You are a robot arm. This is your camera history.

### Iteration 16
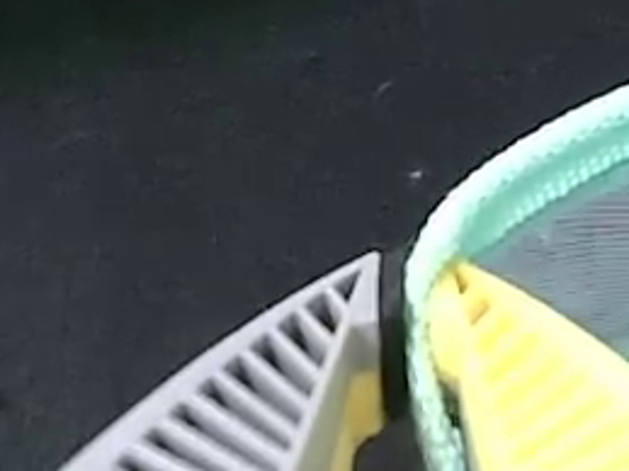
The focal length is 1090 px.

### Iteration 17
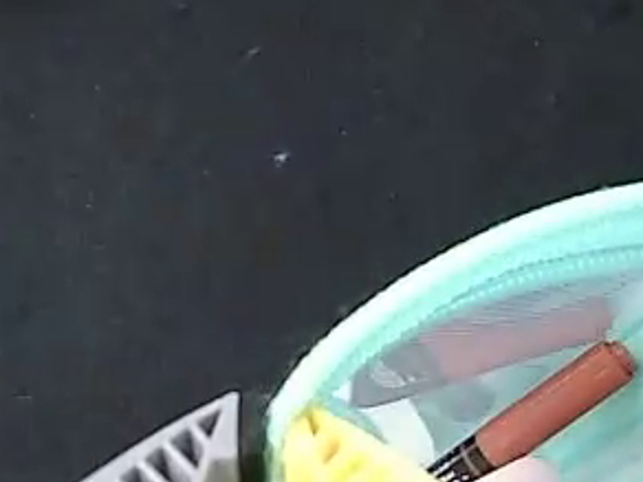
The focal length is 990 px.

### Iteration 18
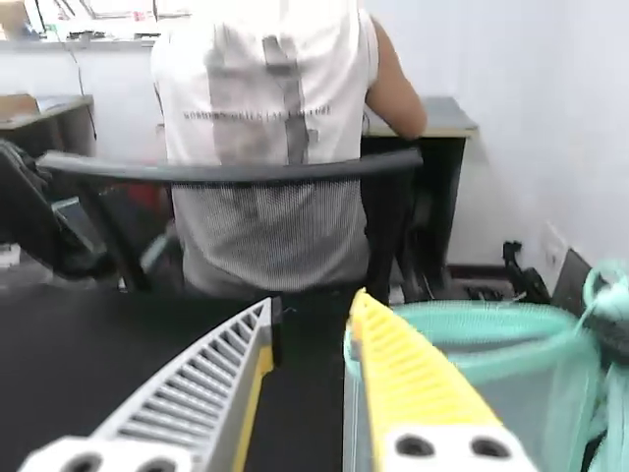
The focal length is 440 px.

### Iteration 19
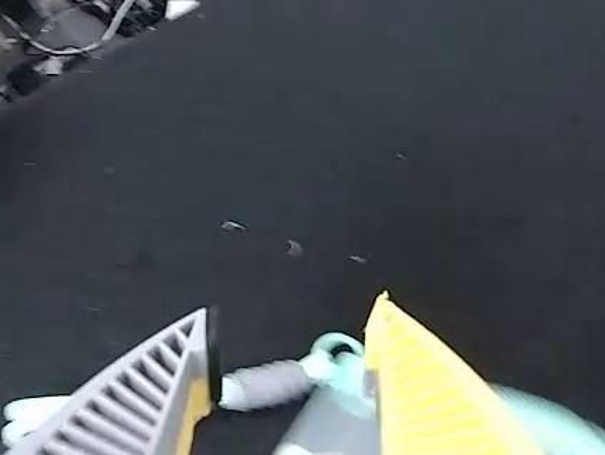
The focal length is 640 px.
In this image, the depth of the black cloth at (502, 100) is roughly 43 cm.
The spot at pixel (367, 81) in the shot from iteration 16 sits 40 cm from the camera.
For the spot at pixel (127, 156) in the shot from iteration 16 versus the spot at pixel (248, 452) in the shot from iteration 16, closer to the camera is the spot at pixel (248, 452) in the shot from iteration 16.
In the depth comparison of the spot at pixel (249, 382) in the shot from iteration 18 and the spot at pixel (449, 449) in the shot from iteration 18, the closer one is the spot at pixel (449, 449) in the shot from iteration 18.
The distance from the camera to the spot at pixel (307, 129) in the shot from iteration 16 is 40 cm.
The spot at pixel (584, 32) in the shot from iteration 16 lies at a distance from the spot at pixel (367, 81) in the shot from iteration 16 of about 8 cm.
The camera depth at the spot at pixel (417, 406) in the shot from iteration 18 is 9 cm.
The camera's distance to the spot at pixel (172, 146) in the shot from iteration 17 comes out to 41 cm.
